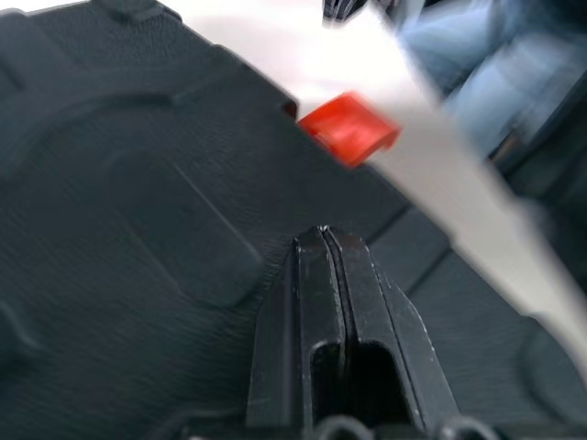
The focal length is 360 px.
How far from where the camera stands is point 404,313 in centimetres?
6.4

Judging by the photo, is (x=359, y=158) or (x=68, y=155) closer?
(x=68, y=155)

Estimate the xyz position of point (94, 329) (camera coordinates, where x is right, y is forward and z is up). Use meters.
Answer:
(-0.040, 0.074, -0.022)

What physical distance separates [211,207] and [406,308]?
5.6cm

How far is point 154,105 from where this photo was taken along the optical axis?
0.11 m

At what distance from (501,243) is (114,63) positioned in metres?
0.19

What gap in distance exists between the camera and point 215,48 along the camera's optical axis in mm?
136

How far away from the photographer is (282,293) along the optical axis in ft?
0.22

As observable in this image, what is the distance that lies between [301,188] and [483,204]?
130 mm

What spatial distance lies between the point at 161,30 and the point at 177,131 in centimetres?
5.4

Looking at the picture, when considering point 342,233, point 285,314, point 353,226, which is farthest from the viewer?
point 353,226

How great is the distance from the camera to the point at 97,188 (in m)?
0.09

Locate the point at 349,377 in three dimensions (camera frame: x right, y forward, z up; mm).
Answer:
(10, 61, -26)

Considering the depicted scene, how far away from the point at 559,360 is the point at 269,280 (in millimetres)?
81

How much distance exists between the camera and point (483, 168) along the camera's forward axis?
0.21 meters

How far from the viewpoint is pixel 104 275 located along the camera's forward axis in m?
0.08

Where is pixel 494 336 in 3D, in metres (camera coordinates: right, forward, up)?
(0.055, 0.098, -0.032)

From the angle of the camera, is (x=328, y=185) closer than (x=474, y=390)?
No

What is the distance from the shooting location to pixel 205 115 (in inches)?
4.55

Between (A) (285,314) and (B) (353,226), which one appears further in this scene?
(B) (353,226)

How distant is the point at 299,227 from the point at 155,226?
0.04 metres

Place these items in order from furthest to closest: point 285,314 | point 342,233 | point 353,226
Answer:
point 353,226 > point 342,233 > point 285,314

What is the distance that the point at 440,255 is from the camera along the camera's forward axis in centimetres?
10.9
